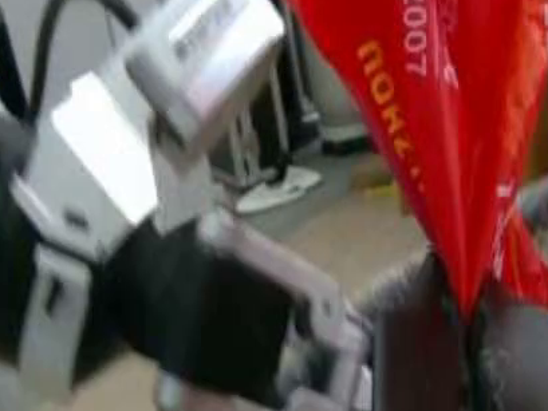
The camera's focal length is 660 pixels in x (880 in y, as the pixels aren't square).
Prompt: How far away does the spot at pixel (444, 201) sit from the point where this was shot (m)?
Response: 0.115 m.

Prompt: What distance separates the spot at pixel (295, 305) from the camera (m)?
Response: 0.186 m.

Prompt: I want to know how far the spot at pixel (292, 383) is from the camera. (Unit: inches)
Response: 7.2 in.

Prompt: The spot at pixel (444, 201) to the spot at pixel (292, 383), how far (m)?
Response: 0.083 m.

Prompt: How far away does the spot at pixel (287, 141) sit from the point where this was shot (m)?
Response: 2.907 m.

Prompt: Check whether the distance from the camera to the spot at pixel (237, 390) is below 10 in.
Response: Yes.

